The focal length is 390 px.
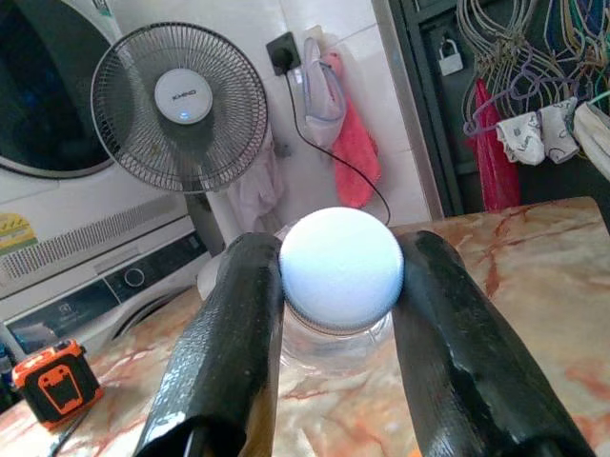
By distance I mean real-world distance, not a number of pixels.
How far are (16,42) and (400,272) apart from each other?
3.812 feet

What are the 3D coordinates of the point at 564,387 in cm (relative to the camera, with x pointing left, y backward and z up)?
(-20.8, -31.3, -13.3)

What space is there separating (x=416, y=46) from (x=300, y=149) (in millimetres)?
370

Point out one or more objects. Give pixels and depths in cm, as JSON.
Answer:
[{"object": "white cap", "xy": [341, 257], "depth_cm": 8.7}]

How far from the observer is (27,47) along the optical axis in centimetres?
91.1

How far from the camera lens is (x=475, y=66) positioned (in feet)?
2.726

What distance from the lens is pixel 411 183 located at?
36.36 inches

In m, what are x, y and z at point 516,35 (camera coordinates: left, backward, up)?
(-0.410, -0.764, 0.379)

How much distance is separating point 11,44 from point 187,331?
1151 mm

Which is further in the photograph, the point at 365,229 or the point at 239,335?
the point at 365,229

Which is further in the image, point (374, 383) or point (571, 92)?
point (571, 92)

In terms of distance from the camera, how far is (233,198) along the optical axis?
0.944m

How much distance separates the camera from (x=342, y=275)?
8.6cm

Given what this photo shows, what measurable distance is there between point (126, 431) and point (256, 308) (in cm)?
50.9

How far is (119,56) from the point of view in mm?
716

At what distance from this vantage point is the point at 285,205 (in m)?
1.113

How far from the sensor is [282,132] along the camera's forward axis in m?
1.030

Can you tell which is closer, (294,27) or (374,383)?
(374,383)
